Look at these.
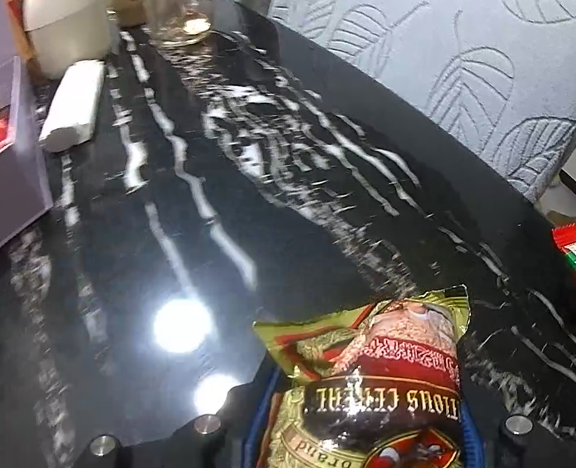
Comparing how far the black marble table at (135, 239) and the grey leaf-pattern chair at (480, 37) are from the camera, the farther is the grey leaf-pattern chair.
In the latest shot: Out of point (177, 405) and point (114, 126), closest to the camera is point (177, 405).
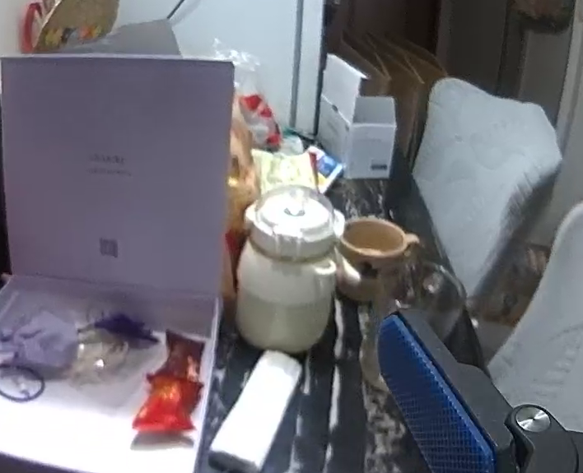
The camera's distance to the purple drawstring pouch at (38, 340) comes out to 40.8 centimeters.
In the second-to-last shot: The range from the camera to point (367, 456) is 6.6 centimeters.
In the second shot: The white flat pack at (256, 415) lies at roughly 41.8 centimeters from the camera.
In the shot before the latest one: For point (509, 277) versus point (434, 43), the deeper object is point (434, 43).
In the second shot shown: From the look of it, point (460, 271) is 69.5 centimeters from the camera.
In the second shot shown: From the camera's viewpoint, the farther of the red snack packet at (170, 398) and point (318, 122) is point (318, 122).
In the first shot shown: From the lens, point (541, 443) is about 5.6 centimeters away.
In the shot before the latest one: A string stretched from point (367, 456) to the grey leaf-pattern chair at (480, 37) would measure 32.2 centimeters.
